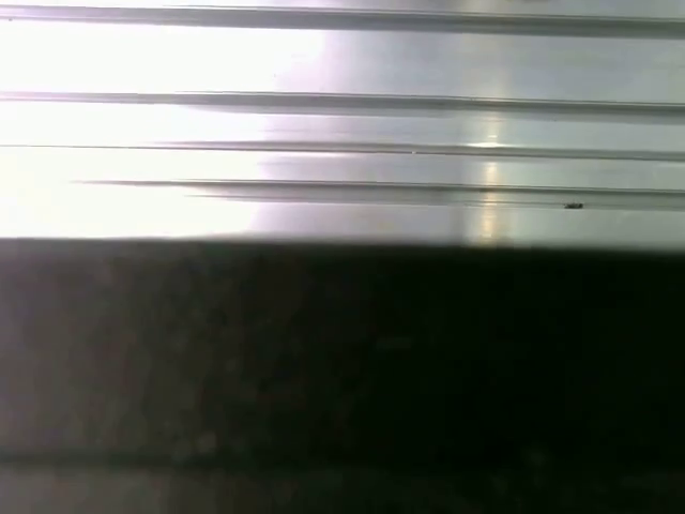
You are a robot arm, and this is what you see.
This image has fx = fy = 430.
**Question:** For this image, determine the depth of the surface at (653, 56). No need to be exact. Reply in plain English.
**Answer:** 8 inches.

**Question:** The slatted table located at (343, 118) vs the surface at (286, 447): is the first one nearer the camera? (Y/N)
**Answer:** N

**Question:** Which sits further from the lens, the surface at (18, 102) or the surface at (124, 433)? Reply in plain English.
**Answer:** The surface at (18, 102) is further away.

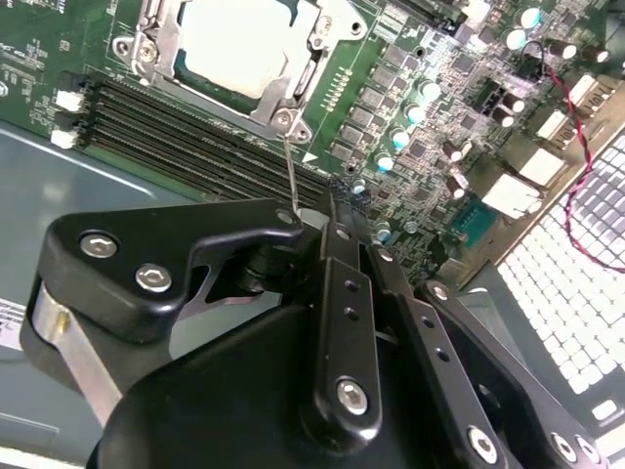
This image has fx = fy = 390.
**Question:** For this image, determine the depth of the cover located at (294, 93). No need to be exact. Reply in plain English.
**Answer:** 7 inches.

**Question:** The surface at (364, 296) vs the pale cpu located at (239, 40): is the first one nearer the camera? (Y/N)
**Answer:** Y

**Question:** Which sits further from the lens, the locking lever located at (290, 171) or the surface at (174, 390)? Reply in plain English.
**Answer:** The locking lever located at (290, 171) is further away.

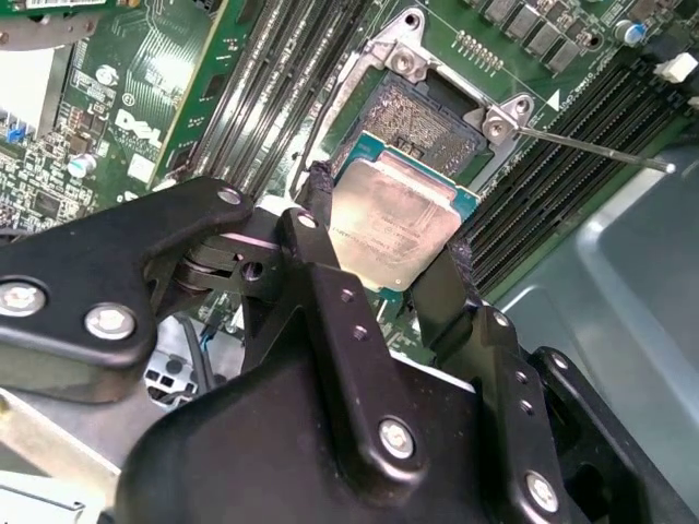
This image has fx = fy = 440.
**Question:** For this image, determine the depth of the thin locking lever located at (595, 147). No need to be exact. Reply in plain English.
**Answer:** 5 inches.

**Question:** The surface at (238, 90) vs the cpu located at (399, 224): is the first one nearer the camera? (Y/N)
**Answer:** N

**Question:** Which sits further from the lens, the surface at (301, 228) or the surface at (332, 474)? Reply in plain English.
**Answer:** The surface at (301, 228) is further away.

